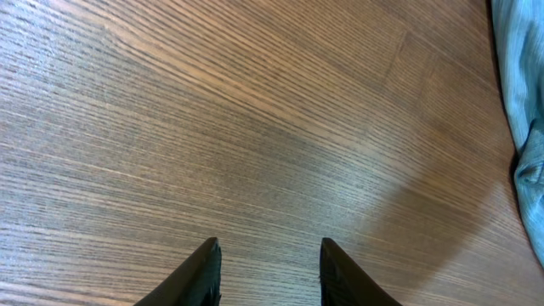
Camera frame vertical offset sign from the tool axis for the denim	up
fingertip plane to the denim	166 mm
L/R of the denim w.r.t. gripper	right
